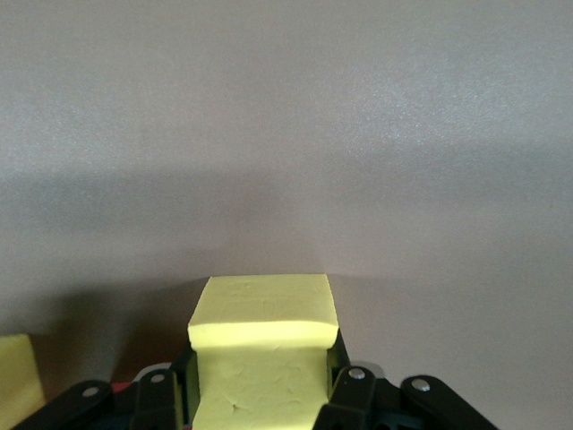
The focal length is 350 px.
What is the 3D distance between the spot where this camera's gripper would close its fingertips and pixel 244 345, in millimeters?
30

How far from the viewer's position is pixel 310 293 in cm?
16.4

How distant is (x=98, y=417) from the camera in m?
0.10

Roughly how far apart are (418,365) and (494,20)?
7.44 inches

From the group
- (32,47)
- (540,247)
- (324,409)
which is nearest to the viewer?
(324,409)

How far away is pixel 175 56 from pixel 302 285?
0.13m

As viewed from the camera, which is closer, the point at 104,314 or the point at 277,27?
the point at 277,27

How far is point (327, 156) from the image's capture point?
17.9cm

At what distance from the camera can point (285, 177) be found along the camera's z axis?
18.0cm

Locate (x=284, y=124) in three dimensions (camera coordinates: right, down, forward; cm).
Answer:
(-0.2, -4.6, 17.5)

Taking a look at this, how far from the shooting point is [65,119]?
172mm

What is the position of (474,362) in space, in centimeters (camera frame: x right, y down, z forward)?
(10.9, 8.6, 20.2)

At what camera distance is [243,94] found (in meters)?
0.17

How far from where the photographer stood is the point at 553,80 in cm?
17.6

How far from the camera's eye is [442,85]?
0.17 metres

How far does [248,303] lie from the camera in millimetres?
153

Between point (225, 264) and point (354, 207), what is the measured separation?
75 millimetres

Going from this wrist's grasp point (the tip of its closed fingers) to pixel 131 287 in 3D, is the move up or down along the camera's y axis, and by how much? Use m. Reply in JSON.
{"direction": "up", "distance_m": 0.021}

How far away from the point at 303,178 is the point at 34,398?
0.624 ft

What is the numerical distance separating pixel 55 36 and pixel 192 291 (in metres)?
0.14

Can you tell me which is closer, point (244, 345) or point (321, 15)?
point (244, 345)

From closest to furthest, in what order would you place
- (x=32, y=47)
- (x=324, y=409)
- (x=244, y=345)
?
(x=324, y=409)
(x=244, y=345)
(x=32, y=47)

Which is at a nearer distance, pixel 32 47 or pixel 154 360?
pixel 32 47

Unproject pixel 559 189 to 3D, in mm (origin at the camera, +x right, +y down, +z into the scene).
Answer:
(146, -15, 186)

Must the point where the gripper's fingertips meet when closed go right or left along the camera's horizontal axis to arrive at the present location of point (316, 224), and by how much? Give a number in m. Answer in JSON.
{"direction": "right", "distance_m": 0.026}

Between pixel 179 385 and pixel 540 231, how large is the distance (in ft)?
0.65

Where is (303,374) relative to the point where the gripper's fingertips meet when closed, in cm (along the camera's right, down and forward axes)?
(1.7, 0.3, -2.7)
